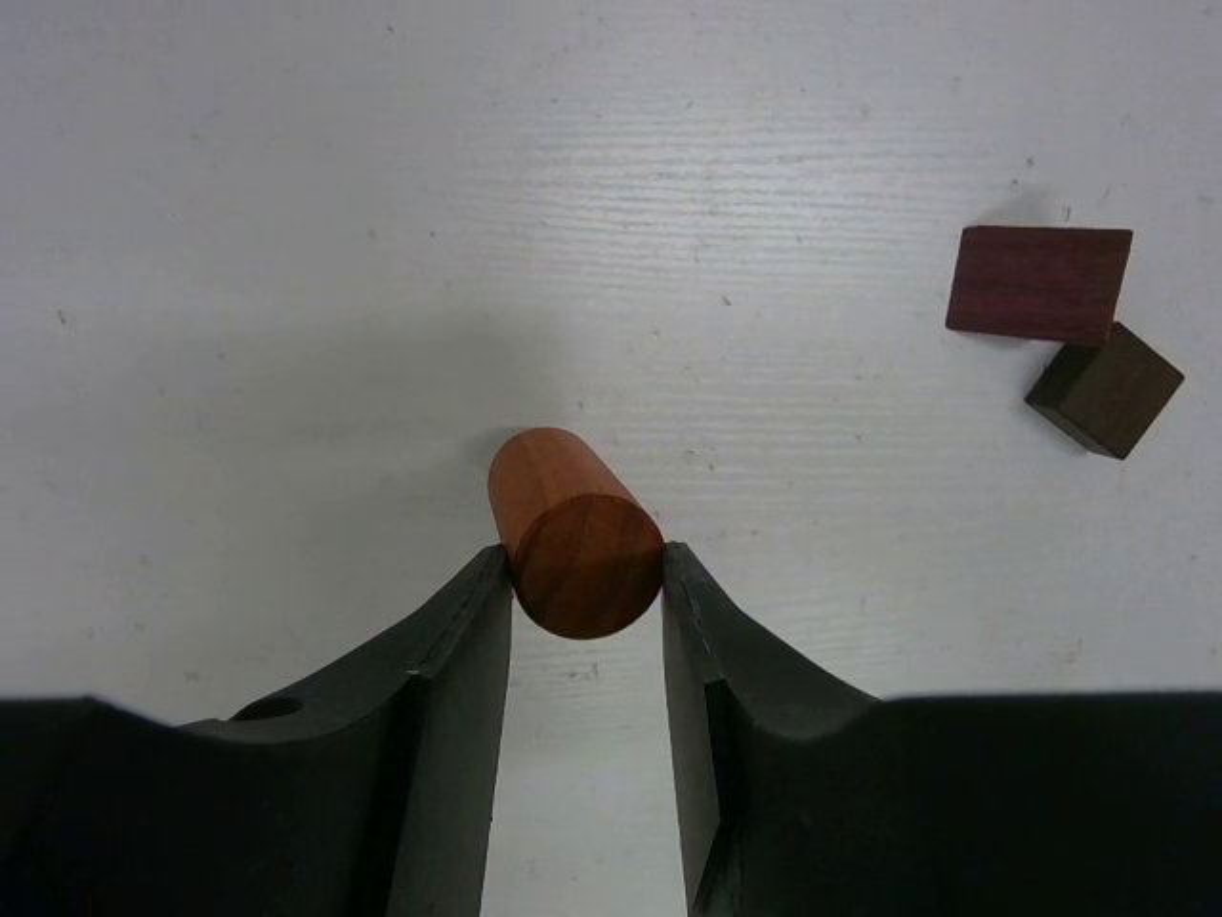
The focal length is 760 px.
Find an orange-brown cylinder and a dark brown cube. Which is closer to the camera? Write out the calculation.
Orange-brown cylinder: pixel (569, 522), depth ~ 13.2 cm
Dark brown cube: pixel (1104, 390), depth ~ 21.4 cm
Comparison: 13.2 < 21.4
Closer: orange-brown cylinder
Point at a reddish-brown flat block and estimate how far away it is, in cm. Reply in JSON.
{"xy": [1037, 281], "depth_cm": 20.2}
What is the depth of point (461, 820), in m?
0.098
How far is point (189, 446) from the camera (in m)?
0.199
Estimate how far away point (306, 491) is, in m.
0.206
